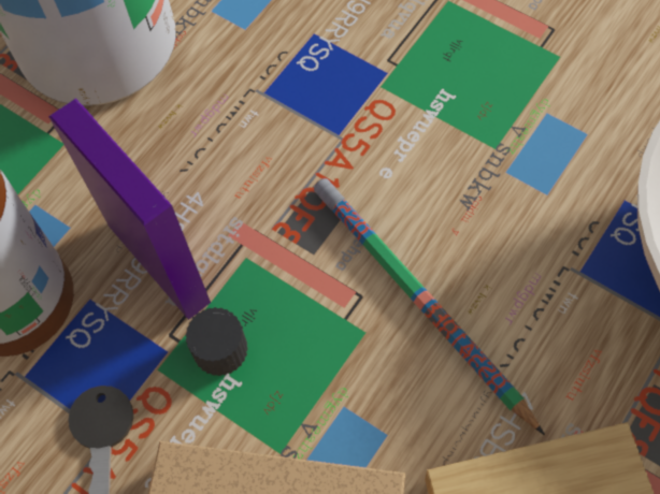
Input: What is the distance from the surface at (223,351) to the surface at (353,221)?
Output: 8 centimetres
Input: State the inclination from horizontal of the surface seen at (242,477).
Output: 0°
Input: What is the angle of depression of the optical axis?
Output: 65°
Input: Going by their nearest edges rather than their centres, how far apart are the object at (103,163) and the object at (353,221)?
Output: 6 centimetres
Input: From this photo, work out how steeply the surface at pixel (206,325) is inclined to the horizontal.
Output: 0°
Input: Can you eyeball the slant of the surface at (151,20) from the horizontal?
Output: 90°
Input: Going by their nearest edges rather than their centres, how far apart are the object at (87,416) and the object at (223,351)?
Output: 3 centimetres
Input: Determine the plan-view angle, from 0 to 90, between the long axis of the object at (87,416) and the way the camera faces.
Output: 8°
